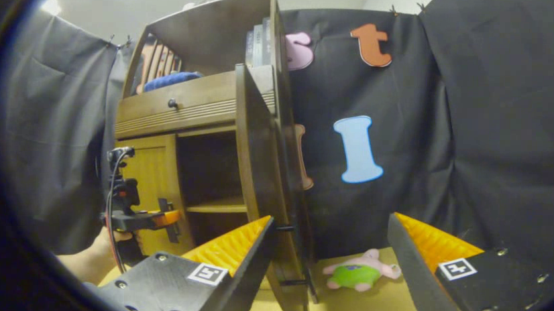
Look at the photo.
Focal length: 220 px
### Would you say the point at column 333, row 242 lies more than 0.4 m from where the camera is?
yes

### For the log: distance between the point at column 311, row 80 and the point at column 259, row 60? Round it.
around 0.33 m

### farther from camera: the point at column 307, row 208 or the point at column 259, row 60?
the point at column 307, row 208

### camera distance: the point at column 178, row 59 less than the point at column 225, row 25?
no

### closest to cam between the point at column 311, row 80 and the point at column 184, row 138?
the point at column 184, row 138

